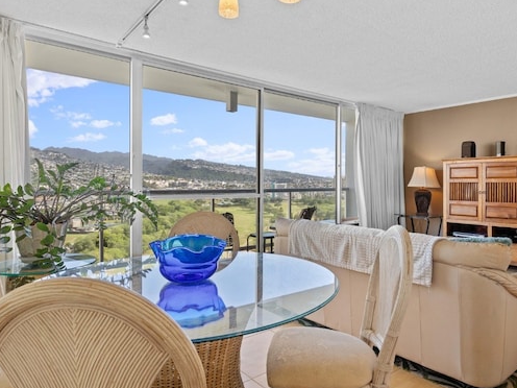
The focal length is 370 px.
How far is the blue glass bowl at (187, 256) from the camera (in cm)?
154.3
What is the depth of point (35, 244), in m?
2.084
